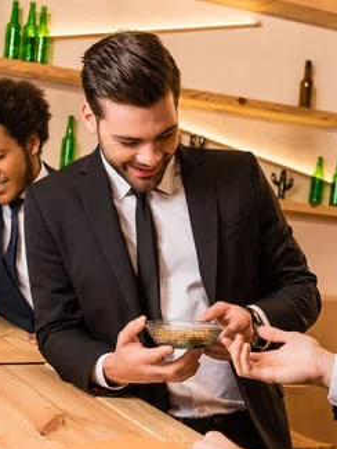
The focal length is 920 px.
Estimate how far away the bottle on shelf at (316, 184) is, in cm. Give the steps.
Edges: (320, 156), (314, 206)
Real size ≈ 29.7 cm
Size in pixels = √((320 − 314)² + (206 − 156)²) = 50 px
Depth = focal length × real size / size in pixels = 920 × 29.7 / 50 = 546.5 cm
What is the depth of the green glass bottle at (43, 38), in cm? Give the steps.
Edges: (45, 5), (41, 63)
Real size ≈ 29.2 cm
Size in pixels = √((45 − 41)² + (63 − 5)²) = 58 px
Depth = focal length × real size / size in pixels = 920 × 29.2 / 58 = 463.2 cm
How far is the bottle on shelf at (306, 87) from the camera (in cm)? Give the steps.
Edges: (308, 59), (305, 108)
Real size ≈ 28.4 cm
Size in pixels = √((308 − 305)² + (108 − 59)²) = 49 px
Depth = focal length × real size / size in pixels = 920 × 28.4 / 49 = 533.2 cm
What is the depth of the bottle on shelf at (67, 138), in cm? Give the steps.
Edges: (71, 114), (66, 165)
Real size ≈ 26.4 cm
Size in pixels = √((71 − 66)² + (165 − 114)²) = 51 px
Depth = focal length × real size / size in pixels = 920 × 26.4 / 51 = 476.2 cm
